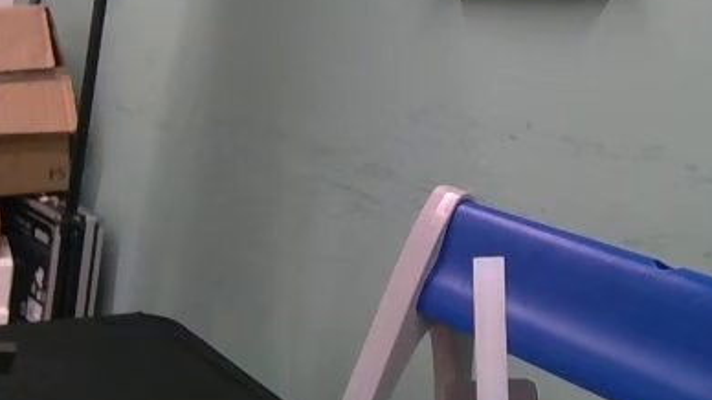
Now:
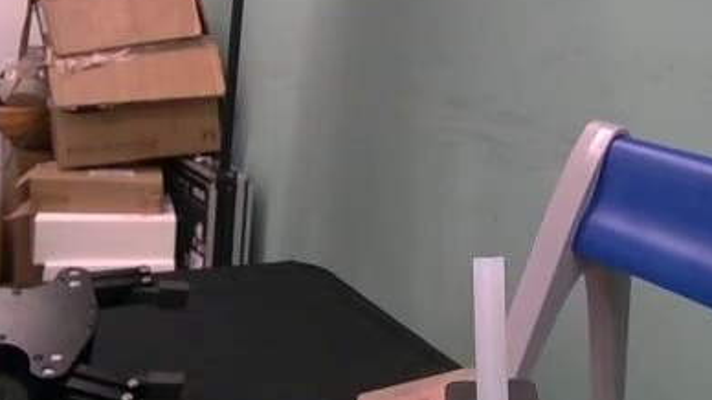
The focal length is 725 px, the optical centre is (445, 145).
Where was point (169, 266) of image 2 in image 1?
[1, 317]
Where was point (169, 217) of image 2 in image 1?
[5, 261]
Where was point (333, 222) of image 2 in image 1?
[188, 270]
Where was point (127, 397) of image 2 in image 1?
out of view
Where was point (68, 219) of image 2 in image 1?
out of view
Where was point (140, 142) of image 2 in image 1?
out of view
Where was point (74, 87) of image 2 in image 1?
out of view
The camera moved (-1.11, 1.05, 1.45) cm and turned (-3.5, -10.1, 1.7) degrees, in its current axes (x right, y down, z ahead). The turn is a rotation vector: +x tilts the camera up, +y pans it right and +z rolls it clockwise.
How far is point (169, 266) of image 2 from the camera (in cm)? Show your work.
In image 1: (1, 317)
Lens distortion: small
Corrected for the turn = (1, 317) rotated by (3.5, 10.1, -1.7) degrees = (169, 269)
Parallax in y = 269 - 266 = 3 px, too small to triangulate
Depth by eye ≈ 181.6 cm
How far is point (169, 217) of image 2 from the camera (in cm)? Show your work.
In image 1: (5, 261)
Lens distortion: small
Corrected for the turn = (5, 261) rotated by (3.5, 10.1, -1.7) degrees = (170, 218)
Parallax in x = 170 - 169 = 1 px, too small to triangulate
Depth by eye ≈ 180.3 cm
